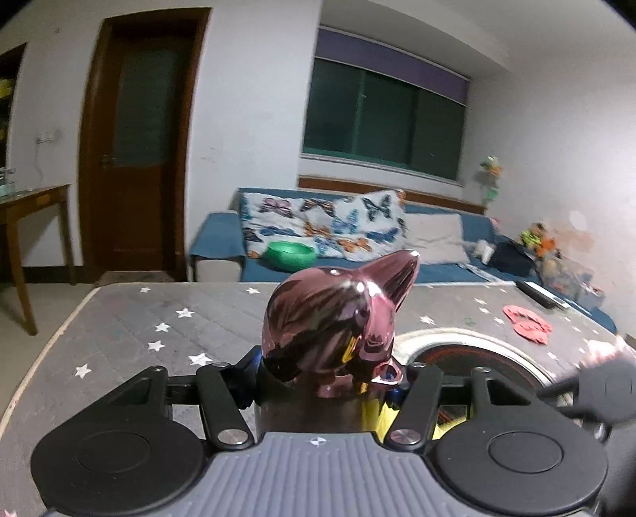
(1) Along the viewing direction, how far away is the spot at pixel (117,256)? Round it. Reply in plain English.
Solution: From the viewpoint of this photo, the spot at pixel (117,256) is 2.0 metres away.
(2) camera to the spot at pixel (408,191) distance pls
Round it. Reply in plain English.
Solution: The range from the camera to the spot at pixel (408,191) is 2.5 metres.
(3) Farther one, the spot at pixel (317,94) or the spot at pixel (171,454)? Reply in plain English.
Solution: Between the spot at pixel (317,94) and the spot at pixel (171,454), the object deeper in the scene is the spot at pixel (317,94).
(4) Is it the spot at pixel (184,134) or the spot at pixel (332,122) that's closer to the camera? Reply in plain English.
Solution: Of the spot at pixel (184,134) and the spot at pixel (332,122), the shallower in depth is the spot at pixel (184,134).
